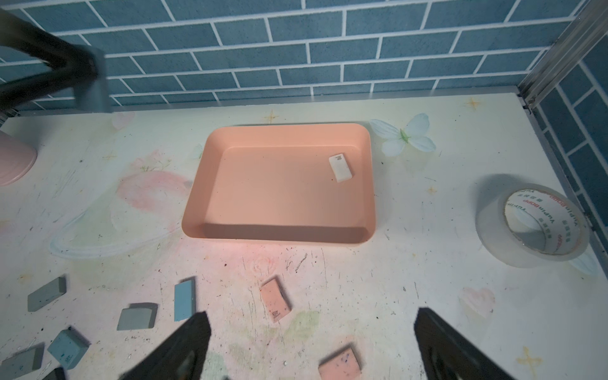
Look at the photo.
Assuming the lens faces south, is the white eraser at <340, 168> east or west of the tape roll at <533, 226>?

east

With a dark bar growing down from the image's top, would the white eraser at <340, 168> stay uncovered longer than the tape roll at <533, 226>?

no

If this photo were printed on thin paper and viewed from the printed side, on which side would the tape roll at <533, 226> be: right or left?

right

Viewed upside down, would the tape roll at <533, 226> look higher in the photo than the white eraser at <340, 168>?

yes

